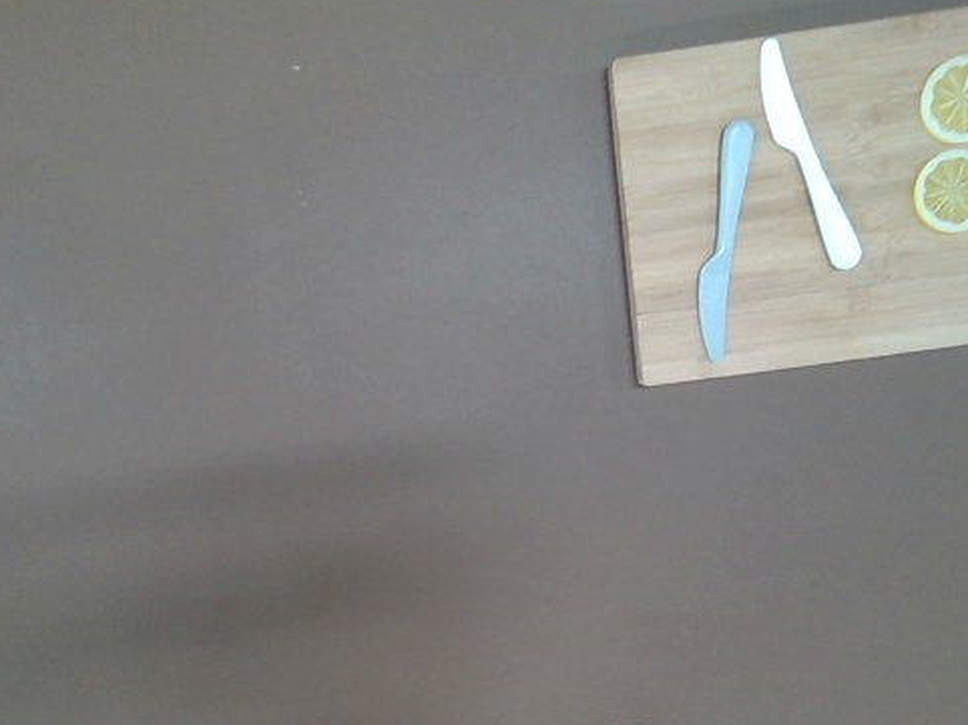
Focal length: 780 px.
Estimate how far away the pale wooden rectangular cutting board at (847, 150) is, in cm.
56.4
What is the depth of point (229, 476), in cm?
62.2
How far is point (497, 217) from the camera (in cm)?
58.9
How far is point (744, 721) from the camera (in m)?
0.65
